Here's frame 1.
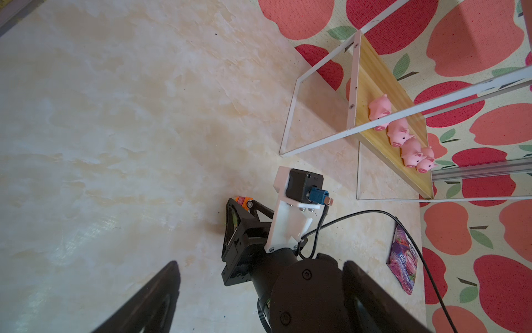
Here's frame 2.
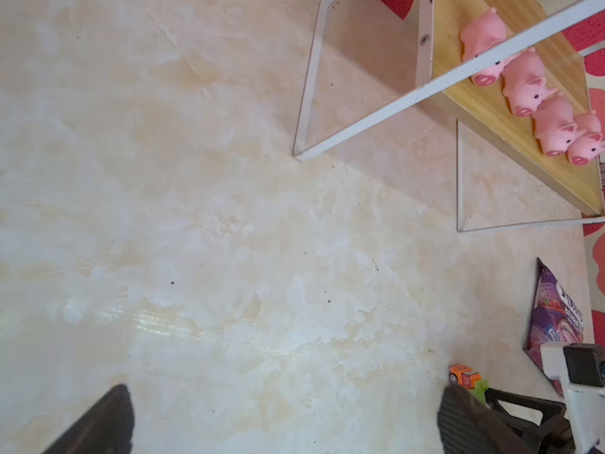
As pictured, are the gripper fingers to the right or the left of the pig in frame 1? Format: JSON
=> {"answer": "left"}
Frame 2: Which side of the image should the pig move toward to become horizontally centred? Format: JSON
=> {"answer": "left"}
